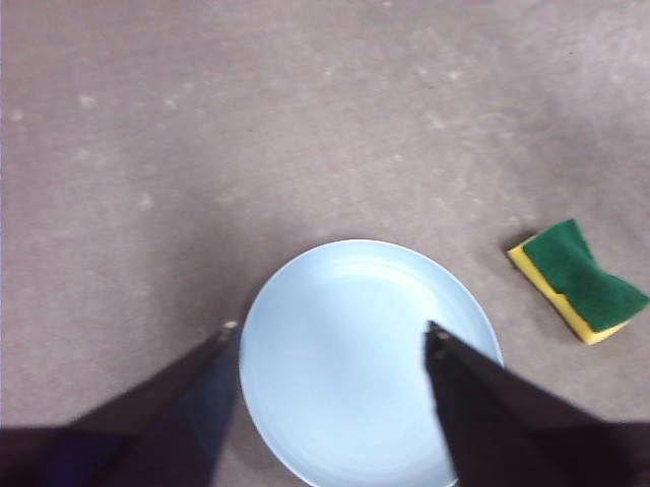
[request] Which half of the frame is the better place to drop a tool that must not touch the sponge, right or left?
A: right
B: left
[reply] B
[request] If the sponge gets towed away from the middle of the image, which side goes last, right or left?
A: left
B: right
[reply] A
